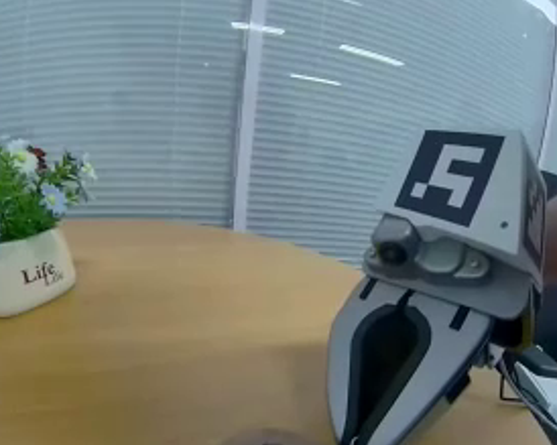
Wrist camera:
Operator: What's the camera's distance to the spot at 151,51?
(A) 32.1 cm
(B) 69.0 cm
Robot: (B) 69.0 cm
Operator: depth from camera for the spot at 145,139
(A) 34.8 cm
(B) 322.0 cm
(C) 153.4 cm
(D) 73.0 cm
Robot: (D) 73.0 cm
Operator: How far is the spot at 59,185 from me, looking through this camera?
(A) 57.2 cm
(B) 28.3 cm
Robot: (B) 28.3 cm
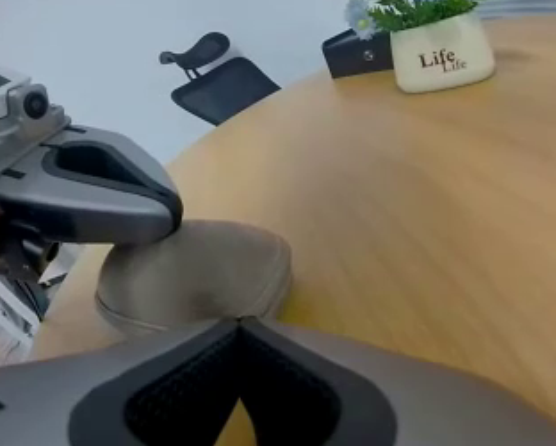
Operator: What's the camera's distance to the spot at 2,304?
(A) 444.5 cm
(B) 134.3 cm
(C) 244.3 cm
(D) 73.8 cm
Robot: (B) 134.3 cm
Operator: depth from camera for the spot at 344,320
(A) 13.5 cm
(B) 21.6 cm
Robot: (A) 13.5 cm
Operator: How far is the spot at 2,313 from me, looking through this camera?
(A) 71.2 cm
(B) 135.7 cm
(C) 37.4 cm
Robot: (B) 135.7 cm
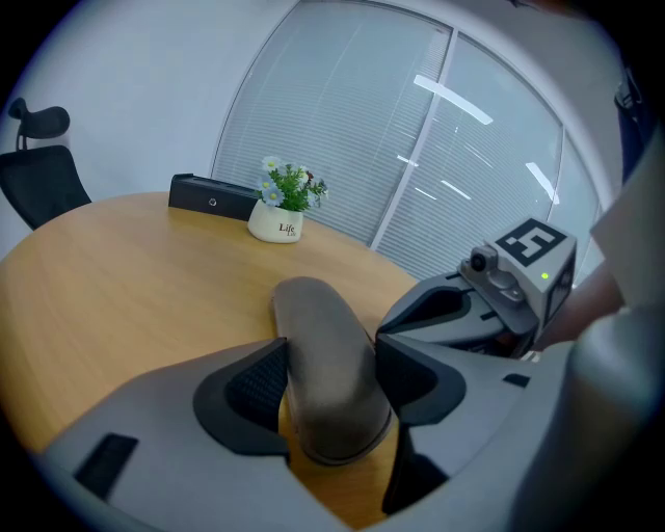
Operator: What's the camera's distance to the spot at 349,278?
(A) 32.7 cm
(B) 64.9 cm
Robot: (A) 32.7 cm
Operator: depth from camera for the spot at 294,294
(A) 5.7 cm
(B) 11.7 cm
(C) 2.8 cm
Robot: (B) 11.7 cm
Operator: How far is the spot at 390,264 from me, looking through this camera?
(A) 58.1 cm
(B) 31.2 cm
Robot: (A) 58.1 cm
